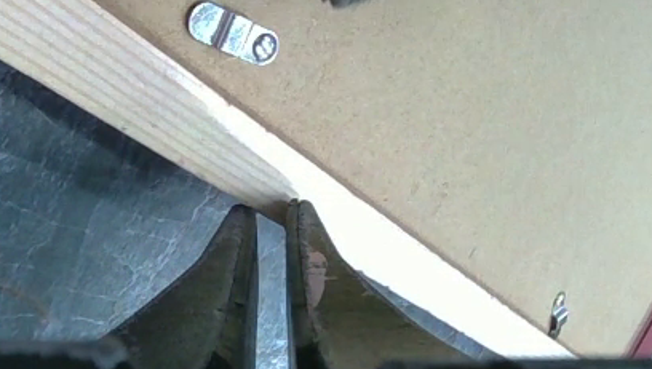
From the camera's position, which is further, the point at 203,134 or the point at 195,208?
the point at 195,208

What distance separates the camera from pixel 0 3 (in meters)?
0.093

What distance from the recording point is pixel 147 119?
0.383 feet

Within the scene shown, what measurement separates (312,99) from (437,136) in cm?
5.0

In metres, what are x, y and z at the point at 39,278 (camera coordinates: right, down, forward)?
(-0.058, 0.019, 0.138)

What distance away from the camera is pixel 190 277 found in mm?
100

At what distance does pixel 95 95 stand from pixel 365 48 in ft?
0.236

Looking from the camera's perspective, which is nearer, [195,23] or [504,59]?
[195,23]

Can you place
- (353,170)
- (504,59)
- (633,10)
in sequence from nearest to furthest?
(353,170) < (504,59) < (633,10)

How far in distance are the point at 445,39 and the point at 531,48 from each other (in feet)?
0.137

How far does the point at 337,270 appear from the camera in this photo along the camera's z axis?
0.103 metres

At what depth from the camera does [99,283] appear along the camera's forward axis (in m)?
0.148

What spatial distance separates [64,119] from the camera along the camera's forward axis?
0.128m

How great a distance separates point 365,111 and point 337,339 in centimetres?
9.7

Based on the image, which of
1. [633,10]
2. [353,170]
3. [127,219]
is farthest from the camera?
[633,10]

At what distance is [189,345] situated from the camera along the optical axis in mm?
75

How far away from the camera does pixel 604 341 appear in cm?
33.2

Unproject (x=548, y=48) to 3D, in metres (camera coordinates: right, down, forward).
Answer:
(0.068, -0.042, 0.214)

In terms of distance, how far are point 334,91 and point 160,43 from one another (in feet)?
0.157

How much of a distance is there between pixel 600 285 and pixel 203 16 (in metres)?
0.238

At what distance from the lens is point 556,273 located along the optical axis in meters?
0.275

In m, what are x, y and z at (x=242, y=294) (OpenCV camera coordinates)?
(-0.012, 0.015, 0.096)

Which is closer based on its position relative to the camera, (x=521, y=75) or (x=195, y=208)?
(x=195, y=208)
